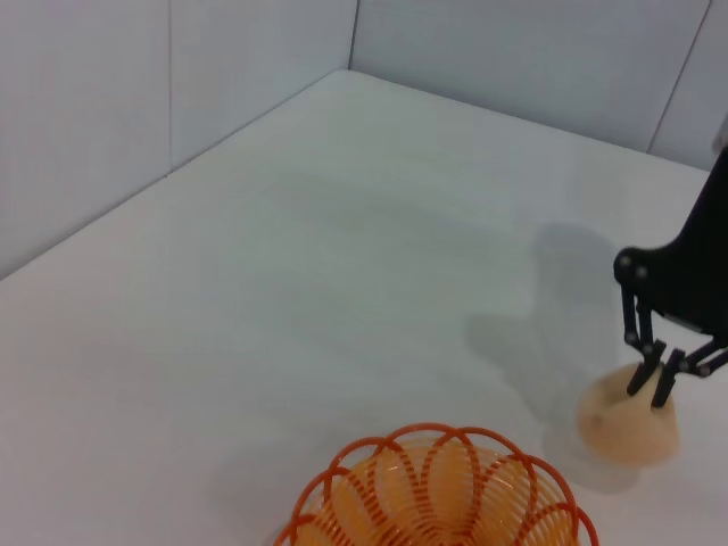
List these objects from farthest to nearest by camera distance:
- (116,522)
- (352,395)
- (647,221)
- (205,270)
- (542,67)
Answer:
(542,67)
(647,221)
(205,270)
(352,395)
(116,522)

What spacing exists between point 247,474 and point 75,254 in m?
0.226

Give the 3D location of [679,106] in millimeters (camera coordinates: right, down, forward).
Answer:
(359, -189, 778)

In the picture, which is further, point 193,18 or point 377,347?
point 193,18

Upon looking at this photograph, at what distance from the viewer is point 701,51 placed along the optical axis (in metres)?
0.742

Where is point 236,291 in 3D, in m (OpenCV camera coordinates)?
(-0.085, 0.011, 0.489)

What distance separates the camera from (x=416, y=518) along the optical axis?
13.55 inches

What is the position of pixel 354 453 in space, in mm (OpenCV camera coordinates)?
(-1, 99, 386)

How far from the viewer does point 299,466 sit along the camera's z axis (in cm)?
37.5

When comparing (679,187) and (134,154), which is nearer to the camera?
(134,154)

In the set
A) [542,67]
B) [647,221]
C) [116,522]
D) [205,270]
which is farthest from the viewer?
[542,67]

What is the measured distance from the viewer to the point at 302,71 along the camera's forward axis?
0.782m

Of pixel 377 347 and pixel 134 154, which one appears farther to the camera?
pixel 134 154

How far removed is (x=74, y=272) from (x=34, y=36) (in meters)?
0.153

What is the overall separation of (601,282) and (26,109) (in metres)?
0.444

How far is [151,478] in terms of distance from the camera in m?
0.356

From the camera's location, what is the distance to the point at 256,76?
2.273 feet

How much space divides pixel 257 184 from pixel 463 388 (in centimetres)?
27.8

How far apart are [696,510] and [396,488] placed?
0.183 metres

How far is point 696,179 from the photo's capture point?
778mm

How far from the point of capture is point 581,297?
0.552 metres

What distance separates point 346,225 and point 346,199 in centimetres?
4.5

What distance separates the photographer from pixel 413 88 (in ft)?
2.899
